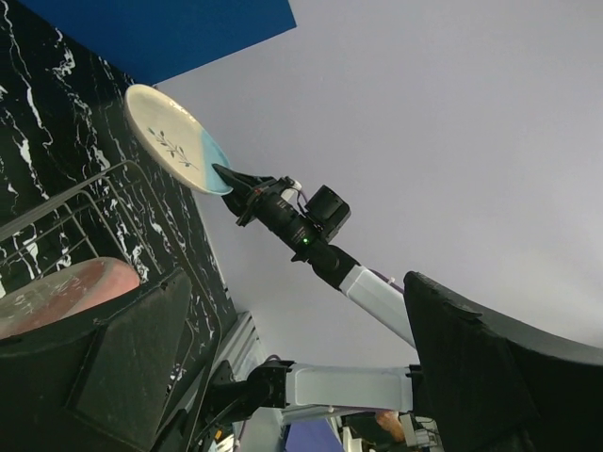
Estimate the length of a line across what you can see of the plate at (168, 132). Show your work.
True size ≈ 20.2 cm
Edge pixels: (126, 90), (228, 192)
Size in the image = √((228 - 126)² + (192 - 90)²) = 144 px
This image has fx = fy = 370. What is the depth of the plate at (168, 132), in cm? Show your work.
Distance = focal length · true size / size in the image = 370 · 20.2 / 144 = 51.9 cm
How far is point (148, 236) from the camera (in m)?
0.586
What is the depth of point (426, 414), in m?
0.523
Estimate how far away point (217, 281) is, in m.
0.792
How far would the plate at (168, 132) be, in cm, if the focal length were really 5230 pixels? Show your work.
Distance = focal length · true size / size in the image = 5230 · 20.2 / 144 = 733.7 cm
